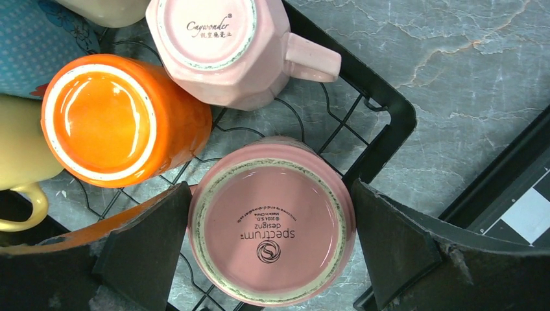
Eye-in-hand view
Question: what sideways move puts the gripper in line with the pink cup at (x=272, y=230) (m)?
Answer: 0.001 right

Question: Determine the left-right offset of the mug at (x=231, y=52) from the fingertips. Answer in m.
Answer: 0.018 left

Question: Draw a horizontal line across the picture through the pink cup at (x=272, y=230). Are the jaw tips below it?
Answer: no

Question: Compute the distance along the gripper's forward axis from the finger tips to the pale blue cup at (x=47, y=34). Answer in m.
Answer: 0.109

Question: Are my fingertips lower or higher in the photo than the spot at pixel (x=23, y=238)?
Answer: higher

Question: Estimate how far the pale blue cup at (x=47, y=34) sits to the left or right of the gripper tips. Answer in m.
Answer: 0.158 left

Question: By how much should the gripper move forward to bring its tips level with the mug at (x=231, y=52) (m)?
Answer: 0.041

